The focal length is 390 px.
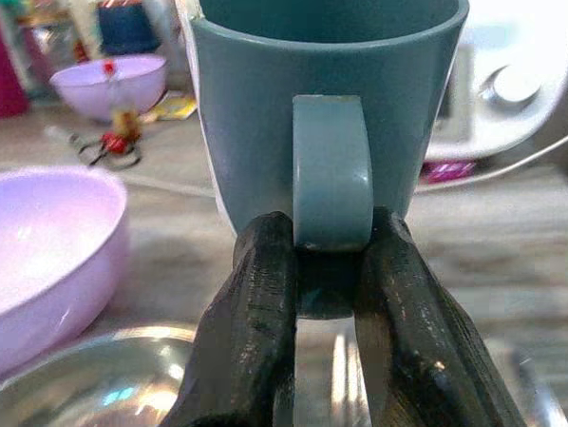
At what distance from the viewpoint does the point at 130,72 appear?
533mm

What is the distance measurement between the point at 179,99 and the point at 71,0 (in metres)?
0.227

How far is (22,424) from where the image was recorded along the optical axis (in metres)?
0.153

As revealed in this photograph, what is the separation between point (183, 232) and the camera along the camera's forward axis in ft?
0.909

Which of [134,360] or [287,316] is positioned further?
[134,360]

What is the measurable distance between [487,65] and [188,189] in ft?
0.884

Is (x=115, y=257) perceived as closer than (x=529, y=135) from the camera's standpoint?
Yes

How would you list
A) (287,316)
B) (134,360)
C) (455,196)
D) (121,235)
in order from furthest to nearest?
(455,196)
(121,235)
(134,360)
(287,316)

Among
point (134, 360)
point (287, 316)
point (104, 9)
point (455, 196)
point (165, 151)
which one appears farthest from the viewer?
point (104, 9)

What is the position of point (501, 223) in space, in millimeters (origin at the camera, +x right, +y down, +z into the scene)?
(149, 6, 259)

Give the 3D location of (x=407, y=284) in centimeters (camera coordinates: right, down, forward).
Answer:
(2.1, 1.2, 6.5)

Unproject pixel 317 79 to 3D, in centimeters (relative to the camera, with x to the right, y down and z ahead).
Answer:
(0.7, -2.9, 8.2)

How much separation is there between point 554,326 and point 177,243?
0.225 meters

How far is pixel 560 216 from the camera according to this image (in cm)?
26.1

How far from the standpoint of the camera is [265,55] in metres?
0.081

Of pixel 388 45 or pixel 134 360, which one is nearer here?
pixel 388 45

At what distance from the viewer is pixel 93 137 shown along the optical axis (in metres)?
0.455

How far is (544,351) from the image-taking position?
174mm

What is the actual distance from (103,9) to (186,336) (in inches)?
21.69

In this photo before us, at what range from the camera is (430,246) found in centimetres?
24.5

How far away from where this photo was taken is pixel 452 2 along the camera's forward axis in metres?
0.109

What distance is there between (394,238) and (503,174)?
0.285m

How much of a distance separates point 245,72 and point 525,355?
177 millimetres
